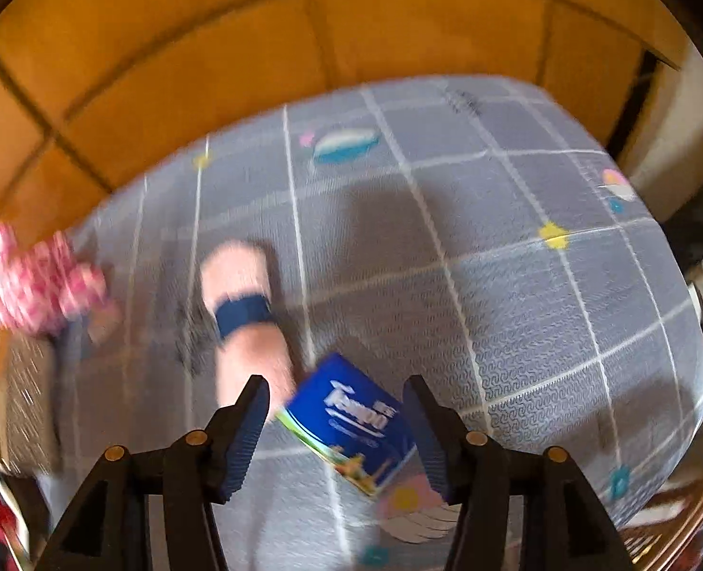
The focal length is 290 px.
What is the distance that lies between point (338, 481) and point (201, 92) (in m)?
0.438

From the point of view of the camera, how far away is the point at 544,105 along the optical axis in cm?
27.9

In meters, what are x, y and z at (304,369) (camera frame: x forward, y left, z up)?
(0.189, 0.031, -0.056)

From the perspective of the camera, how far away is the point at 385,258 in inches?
8.51

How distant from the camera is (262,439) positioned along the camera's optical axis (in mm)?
171

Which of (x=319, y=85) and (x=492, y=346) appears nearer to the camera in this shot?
(x=492, y=346)

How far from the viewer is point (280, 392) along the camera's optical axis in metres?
0.158

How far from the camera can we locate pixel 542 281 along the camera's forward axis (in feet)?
0.620

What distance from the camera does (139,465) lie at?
0.187ft

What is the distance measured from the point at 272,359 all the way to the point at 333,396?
4.2 centimetres

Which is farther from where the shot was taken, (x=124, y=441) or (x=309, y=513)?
(x=124, y=441)

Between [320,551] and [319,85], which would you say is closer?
[320,551]

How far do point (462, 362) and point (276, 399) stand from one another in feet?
0.388

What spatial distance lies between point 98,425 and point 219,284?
8.37 inches

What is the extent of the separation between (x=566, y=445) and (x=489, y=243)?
0.162m

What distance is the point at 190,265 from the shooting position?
0.242m

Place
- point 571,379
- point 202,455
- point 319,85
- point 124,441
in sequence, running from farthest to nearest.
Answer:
point 319,85 → point 124,441 → point 571,379 → point 202,455

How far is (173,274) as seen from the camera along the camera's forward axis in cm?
24.1

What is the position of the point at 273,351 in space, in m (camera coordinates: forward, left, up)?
(0.167, 0.046, -0.039)

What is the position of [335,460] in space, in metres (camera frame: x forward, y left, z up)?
(0.138, 0.008, -0.094)

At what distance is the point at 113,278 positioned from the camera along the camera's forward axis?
25.6 cm

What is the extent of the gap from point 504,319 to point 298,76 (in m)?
0.369

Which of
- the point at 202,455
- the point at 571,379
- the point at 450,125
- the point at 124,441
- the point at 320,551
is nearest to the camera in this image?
the point at 202,455
